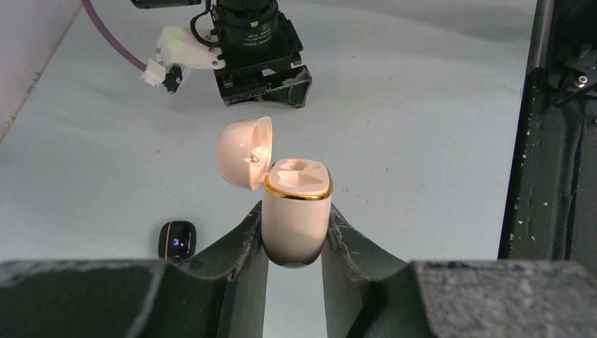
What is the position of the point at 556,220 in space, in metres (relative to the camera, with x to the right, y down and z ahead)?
(0.297, 0.060, 0.349)

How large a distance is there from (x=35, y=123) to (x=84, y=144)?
9.7 centimetres

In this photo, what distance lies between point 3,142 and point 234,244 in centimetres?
56.9

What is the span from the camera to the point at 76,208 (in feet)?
1.357

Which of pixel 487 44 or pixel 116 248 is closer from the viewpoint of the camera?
pixel 116 248

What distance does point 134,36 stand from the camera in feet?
1.601

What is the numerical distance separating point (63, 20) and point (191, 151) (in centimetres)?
34.8

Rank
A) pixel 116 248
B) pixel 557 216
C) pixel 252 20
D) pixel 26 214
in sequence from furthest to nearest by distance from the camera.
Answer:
1. pixel 26 214
2. pixel 116 248
3. pixel 557 216
4. pixel 252 20

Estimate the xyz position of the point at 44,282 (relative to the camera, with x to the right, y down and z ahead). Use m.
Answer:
(-0.028, 0.012, 0.032)

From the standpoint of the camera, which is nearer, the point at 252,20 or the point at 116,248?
the point at 252,20

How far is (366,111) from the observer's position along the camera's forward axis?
0.413 metres

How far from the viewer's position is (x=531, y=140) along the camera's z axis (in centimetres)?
37.7

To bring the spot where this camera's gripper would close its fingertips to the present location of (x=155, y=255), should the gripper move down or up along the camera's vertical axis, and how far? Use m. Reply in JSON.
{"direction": "down", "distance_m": 0.091}

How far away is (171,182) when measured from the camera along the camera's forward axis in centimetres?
41.1

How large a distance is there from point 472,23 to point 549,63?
0.376ft

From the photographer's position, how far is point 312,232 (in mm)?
95

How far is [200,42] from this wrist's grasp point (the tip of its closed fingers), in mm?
248

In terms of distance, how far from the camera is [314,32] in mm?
456

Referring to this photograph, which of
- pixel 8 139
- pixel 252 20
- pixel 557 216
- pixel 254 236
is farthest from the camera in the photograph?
pixel 8 139

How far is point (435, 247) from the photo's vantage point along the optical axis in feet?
1.169

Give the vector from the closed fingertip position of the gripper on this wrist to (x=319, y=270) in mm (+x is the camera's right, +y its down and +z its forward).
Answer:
(24, 102, 213)

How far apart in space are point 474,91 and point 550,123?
9.8cm

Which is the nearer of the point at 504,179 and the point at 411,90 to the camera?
the point at 504,179

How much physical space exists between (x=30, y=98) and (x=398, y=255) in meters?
0.597

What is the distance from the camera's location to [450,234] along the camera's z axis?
1.177 ft

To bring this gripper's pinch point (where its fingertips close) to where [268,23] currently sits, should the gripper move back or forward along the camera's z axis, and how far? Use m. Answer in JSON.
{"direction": "forward", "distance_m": 0.141}

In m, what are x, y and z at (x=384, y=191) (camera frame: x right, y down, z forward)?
(0.105, 0.028, 0.381)
